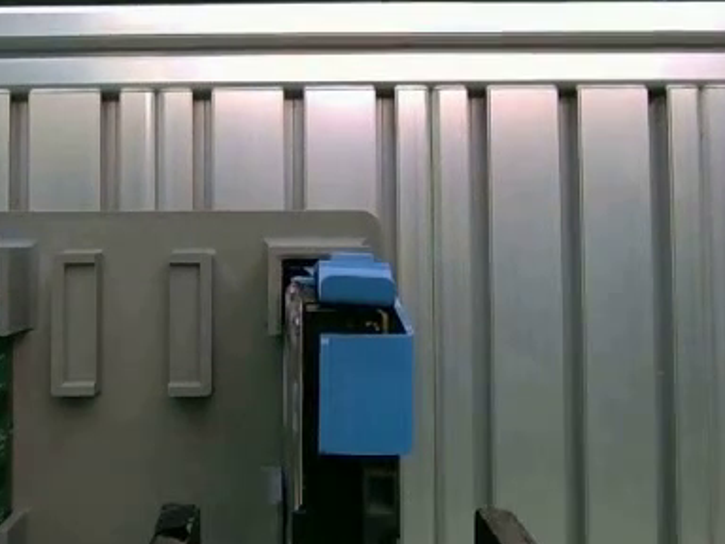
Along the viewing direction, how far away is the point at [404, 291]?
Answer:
32.8 centimetres
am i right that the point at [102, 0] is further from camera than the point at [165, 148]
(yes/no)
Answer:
Yes
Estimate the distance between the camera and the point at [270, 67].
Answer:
31.8 centimetres
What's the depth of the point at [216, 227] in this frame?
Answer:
31.0 centimetres
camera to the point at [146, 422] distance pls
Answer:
30.9 centimetres
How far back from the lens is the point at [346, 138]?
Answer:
32.4 centimetres
